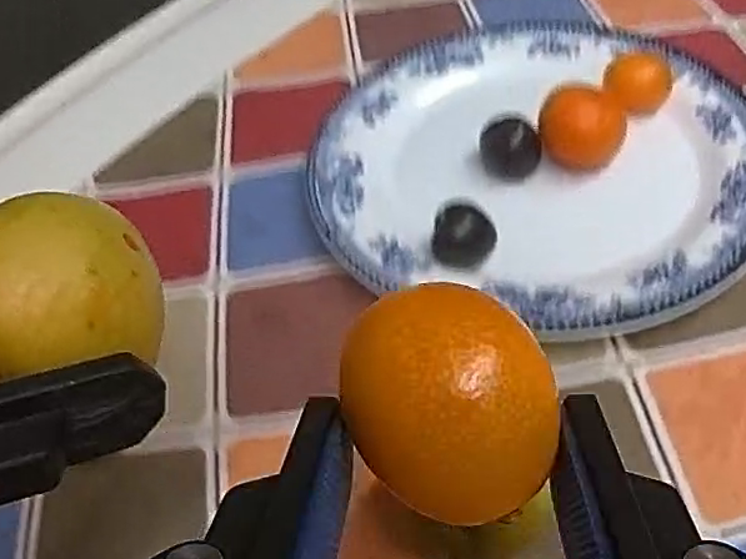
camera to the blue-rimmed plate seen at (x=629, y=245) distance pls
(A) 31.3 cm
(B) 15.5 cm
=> (A) 31.3 cm
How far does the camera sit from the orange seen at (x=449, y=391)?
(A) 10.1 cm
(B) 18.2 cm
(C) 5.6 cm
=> (A) 10.1 cm
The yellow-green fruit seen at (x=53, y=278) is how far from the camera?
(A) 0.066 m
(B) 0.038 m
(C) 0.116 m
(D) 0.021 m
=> (C) 0.116 m
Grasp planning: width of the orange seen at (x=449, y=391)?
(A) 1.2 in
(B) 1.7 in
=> (A) 1.2 in
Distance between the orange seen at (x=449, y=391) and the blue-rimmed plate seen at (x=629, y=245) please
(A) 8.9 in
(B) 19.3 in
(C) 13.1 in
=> (A) 8.9 in
